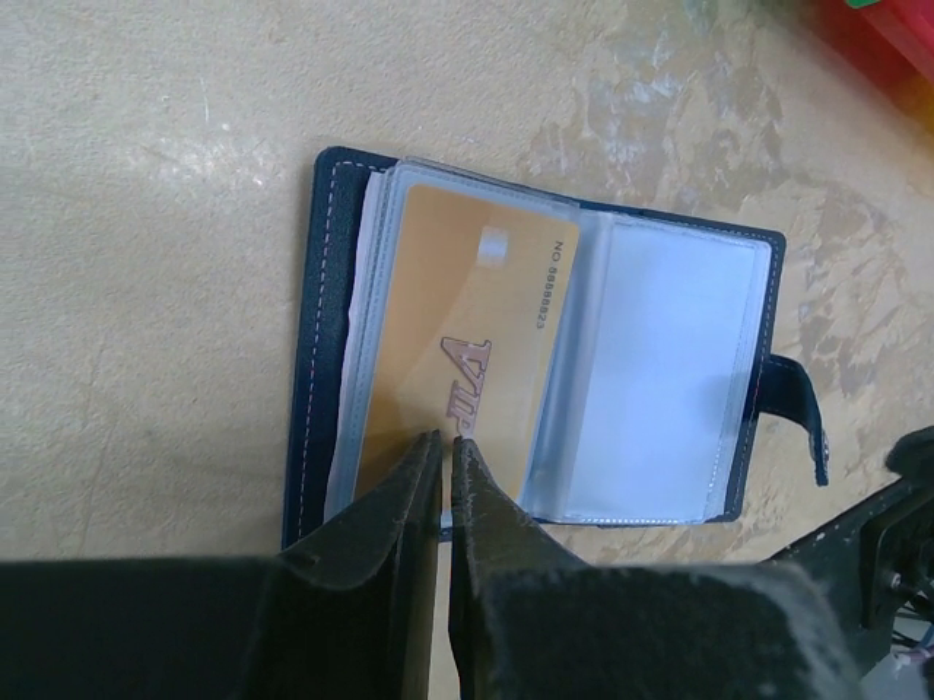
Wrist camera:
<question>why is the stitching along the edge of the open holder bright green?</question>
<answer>it isn't green, the stitching is a pale whitish colour.</answer>
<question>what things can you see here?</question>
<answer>an open dark card holder with a gold card in it, dark gripper fingers, a beige surface, and part of something red and green in the corner.</answer>
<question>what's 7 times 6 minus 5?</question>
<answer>37</answer>
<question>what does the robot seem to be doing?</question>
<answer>it looks like the gripper is reaching for the card or its holder, maybe to take the card out or close it up.</answer>
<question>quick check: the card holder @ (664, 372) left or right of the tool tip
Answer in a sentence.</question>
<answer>To line up with the card holder @ (664, 372), the gripper must shift right.</answer>
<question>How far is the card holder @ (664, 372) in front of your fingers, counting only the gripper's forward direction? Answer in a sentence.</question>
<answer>In the gripper's forward direction, the gap from the tips to the card holder @ (664, 372) measures 3.7 cm.</answer>
